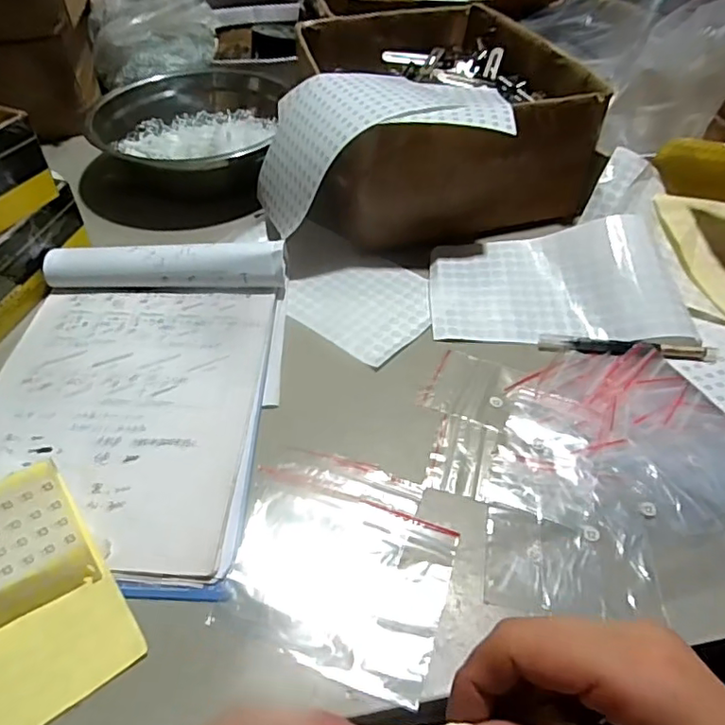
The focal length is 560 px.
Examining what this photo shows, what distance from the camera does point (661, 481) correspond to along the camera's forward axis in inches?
15.46

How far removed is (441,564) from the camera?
13.72 inches

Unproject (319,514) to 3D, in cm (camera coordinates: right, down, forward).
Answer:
(-2.9, 10.1, 36.9)

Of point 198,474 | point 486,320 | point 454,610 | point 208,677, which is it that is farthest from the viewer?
point 486,320

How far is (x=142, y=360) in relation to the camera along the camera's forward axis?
452 millimetres

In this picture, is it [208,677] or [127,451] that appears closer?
[208,677]

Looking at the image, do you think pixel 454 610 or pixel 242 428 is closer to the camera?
pixel 454 610

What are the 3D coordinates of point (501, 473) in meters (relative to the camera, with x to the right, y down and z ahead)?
(0.095, 0.077, 0.394)

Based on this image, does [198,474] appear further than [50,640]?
Yes

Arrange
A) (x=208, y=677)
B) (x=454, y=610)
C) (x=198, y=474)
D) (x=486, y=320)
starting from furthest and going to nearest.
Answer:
(x=486, y=320) → (x=198, y=474) → (x=454, y=610) → (x=208, y=677)

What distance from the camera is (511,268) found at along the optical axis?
1.759ft

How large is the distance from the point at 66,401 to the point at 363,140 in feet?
1.075

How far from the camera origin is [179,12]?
781 mm

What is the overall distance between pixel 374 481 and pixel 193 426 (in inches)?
5.50

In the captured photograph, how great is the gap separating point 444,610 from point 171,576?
0.164 metres

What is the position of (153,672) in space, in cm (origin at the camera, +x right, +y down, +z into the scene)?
(-11.5, 17.1, 29.8)

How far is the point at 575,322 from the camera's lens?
0.499m

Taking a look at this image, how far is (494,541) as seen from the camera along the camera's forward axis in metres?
0.361

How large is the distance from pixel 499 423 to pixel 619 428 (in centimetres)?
8.3

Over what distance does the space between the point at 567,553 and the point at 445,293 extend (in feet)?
0.824

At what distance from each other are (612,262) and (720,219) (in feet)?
0.517

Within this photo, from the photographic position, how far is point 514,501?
14.96 inches

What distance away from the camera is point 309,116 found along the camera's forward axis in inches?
20.90
